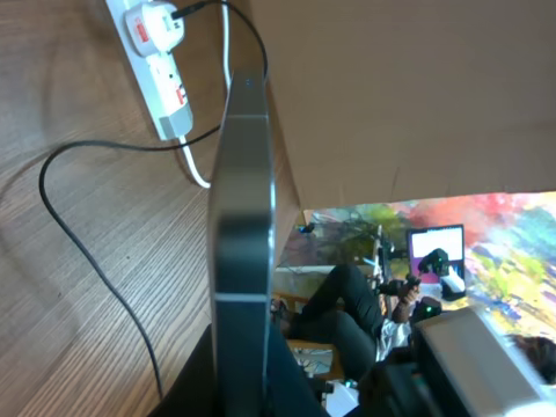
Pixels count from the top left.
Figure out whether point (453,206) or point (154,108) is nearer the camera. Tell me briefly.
Comparing point (154,108) and point (453,206), the smaller distance from the camera belongs to point (154,108).
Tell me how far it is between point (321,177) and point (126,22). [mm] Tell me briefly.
Point (126,22) lies at a distance from point (321,177) of about 602 mm.
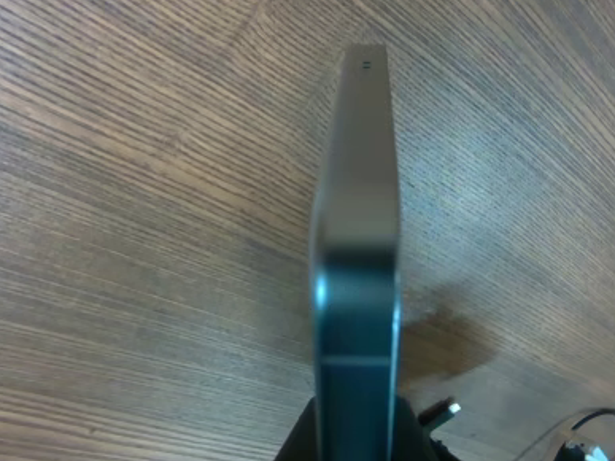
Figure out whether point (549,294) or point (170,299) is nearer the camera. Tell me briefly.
Comparing point (170,299) and point (549,294), the smaller distance from the camera belongs to point (170,299).
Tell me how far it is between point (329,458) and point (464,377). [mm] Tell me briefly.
Point (464,377) lies at a distance from point (329,458) of about 310 mm.
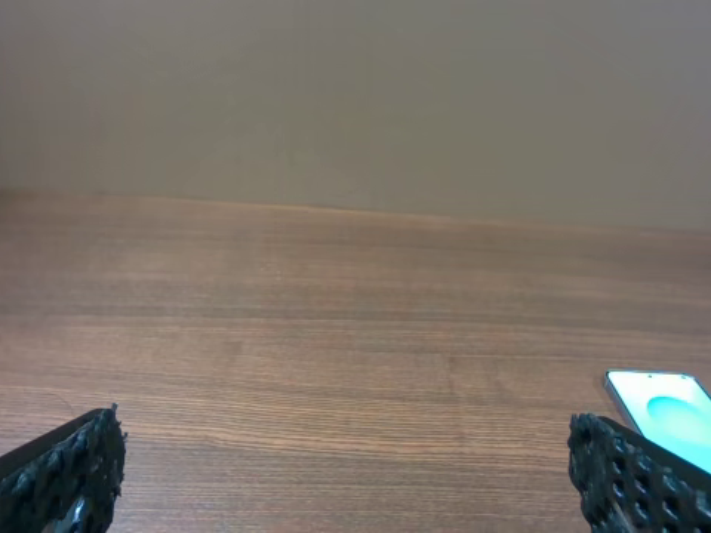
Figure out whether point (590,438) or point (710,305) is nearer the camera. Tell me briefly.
Comparing point (710,305) and point (590,438), the smaller distance from the camera belongs to point (590,438).
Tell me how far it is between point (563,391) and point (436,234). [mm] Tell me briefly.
Point (436,234) lies at a distance from point (563,391) of about 266 mm.
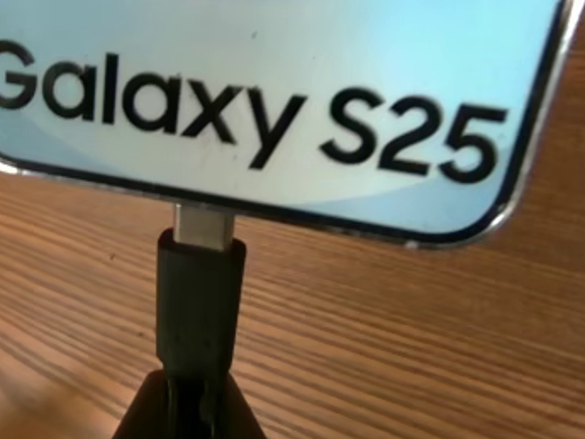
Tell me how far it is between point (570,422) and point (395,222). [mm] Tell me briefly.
Point (395,222) lies at a distance from point (570,422) of about 250 mm.
